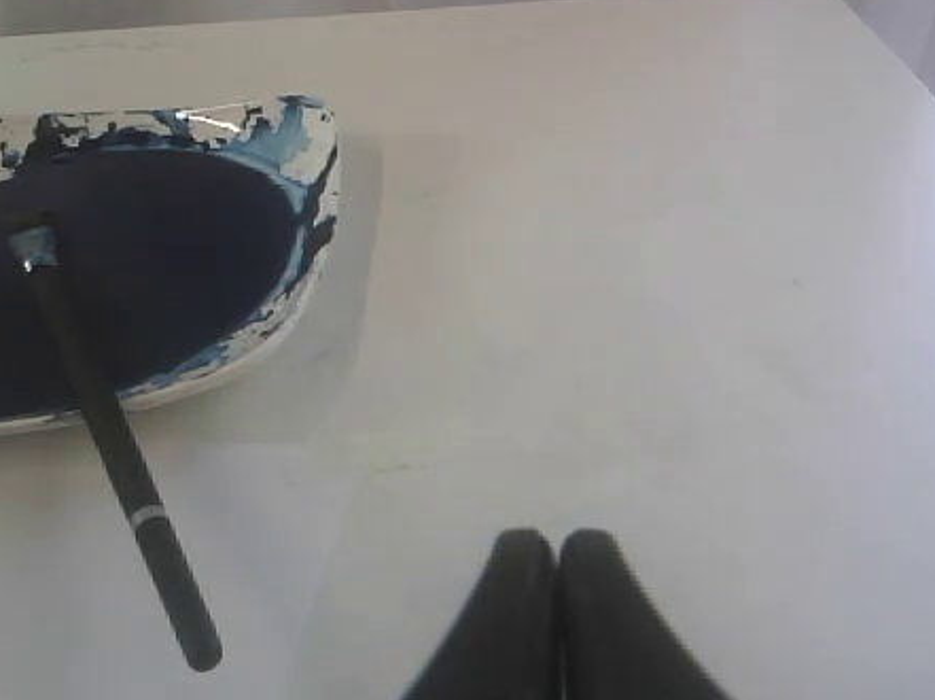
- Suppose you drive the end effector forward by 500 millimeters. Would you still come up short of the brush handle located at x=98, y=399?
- no
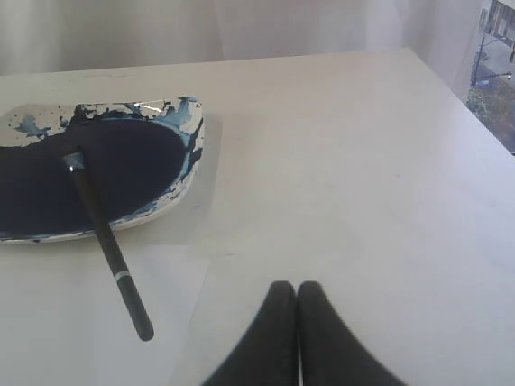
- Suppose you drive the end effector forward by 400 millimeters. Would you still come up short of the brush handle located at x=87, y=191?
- no
